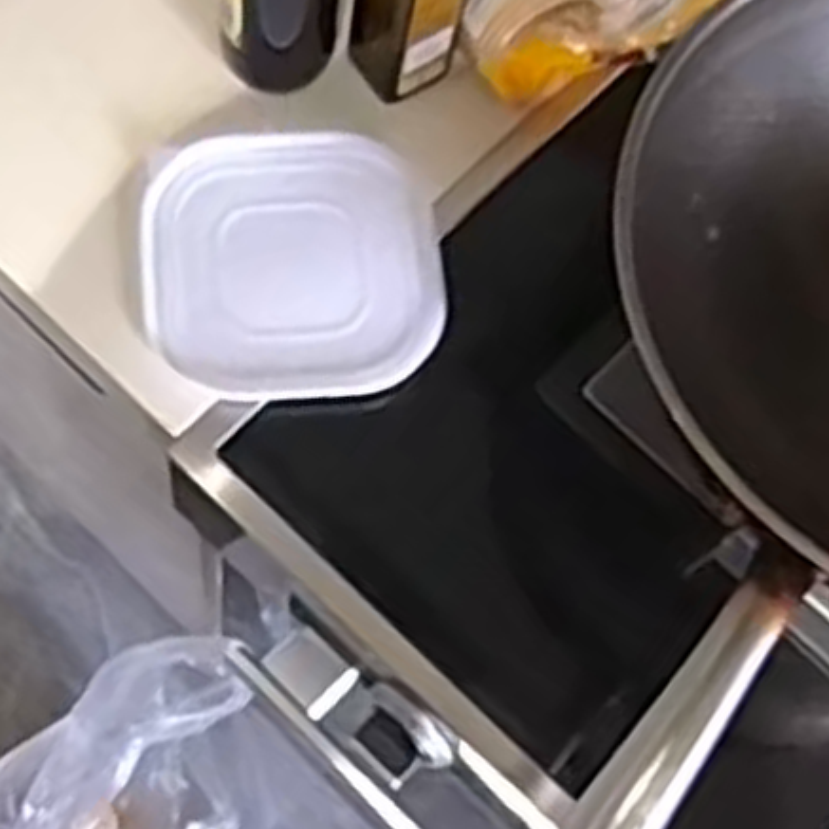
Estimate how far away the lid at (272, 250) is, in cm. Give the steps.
Edges: (134, 271), (444, 271)
Physical size ≈ 16.5 cm
Size in pixels = 444 - 134 = 310 px
Focal length ≈ 1370 px
Distance = focal length · physical size / size in pixels = 1370 · 16.5 / 310 = 72.9 cm
